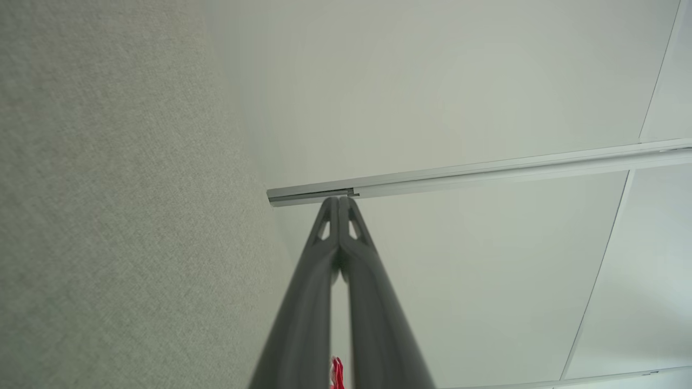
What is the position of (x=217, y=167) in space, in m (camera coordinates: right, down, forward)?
(-0.139, -0.019, 0.286)

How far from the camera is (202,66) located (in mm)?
290

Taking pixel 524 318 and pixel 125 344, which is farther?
pixel 524 318

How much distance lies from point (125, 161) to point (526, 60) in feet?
2.503

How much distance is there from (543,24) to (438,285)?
79.1cm

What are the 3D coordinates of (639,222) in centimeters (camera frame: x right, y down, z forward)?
(91.2, 12.0, 77.9)

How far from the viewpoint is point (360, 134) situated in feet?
2.292

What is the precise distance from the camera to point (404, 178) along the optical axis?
0.746 meters

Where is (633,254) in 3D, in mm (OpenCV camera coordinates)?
(951, 231, 827)

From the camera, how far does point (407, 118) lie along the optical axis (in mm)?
674

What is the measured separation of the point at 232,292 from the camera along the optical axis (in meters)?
0.279

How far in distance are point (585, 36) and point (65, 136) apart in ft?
2.882

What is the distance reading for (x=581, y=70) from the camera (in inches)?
23.79

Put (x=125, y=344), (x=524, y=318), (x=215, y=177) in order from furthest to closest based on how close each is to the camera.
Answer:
(x=524, y=318)
(x=215, y=177)
(x=125, y=344)

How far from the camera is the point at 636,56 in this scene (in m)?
0.582

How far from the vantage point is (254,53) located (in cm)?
62.9

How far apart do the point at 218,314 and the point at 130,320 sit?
0.096m

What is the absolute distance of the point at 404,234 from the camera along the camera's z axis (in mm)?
827

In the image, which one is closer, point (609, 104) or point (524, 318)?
point (609, 104)

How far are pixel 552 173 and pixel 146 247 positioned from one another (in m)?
0.886

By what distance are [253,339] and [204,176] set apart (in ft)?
0.655

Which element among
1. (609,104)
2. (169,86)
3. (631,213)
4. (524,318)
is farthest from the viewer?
(524,318)

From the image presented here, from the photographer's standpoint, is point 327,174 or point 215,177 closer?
point 215,177
